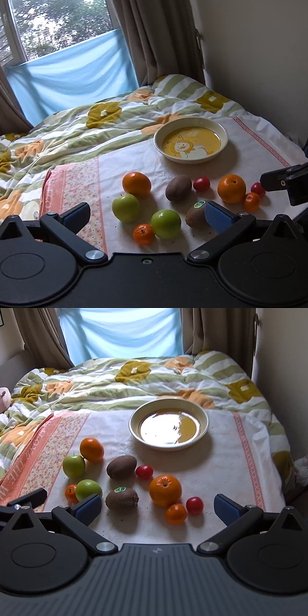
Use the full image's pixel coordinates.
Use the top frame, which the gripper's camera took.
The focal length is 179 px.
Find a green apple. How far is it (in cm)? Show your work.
Position in the image: (166, 224)
Edge pixels: (150, 224), (181, 224)
Size in the image = 181 − 150 = 31 px
Actual size ≈ 5.1 cm
Depth = focal length × actual size ÷ size in the image = 179 × 5.1 ÷ 31 = 29.4 cm
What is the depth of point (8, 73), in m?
1.137
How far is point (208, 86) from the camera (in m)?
1.475
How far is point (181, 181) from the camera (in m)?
0.353
